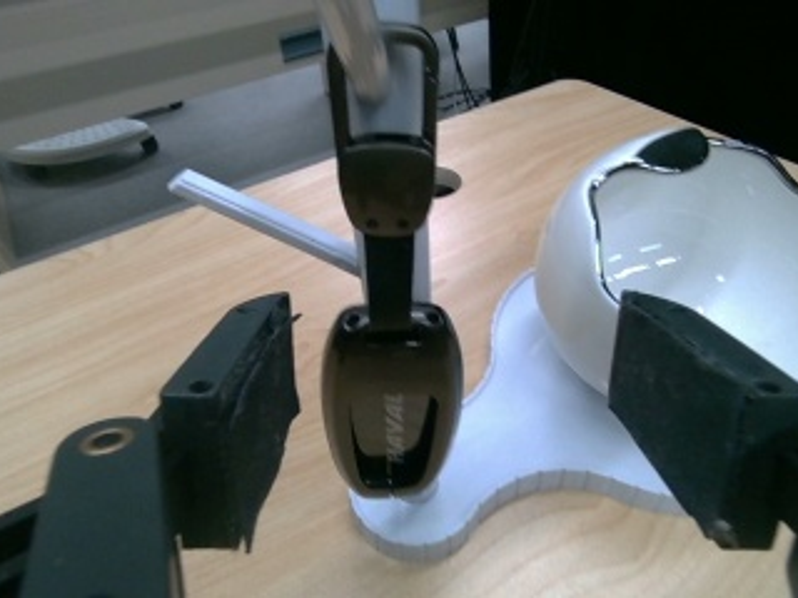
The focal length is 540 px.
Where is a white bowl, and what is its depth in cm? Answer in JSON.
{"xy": [684, 223], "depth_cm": 27.3}
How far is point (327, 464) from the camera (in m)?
0.26
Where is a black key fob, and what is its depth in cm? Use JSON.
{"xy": [390, 367], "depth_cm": 14.7}
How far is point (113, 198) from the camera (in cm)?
161.0
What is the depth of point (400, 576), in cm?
21.8
